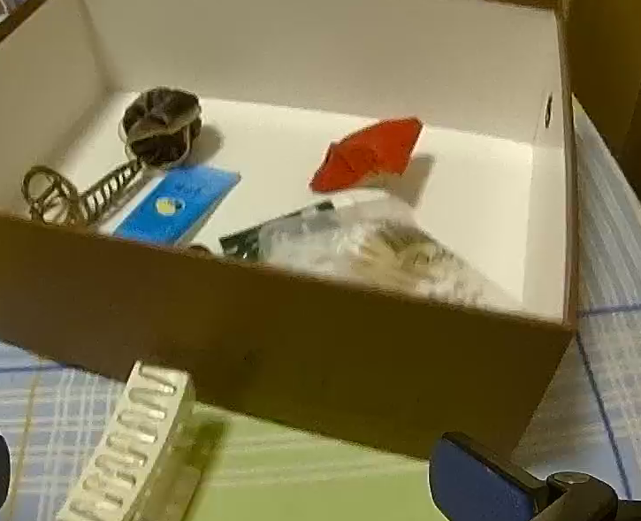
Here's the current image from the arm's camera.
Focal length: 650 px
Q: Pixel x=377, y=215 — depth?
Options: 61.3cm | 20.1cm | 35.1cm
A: 35.1cm
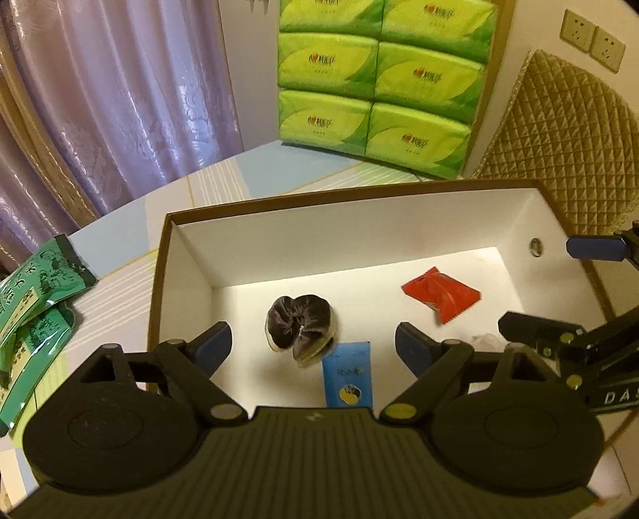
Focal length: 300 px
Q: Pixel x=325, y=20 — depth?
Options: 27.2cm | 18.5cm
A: 27.2cm
